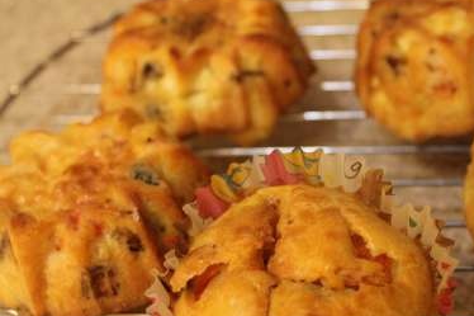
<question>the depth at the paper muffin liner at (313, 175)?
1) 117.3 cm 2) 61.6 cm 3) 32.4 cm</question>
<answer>3)</answer>
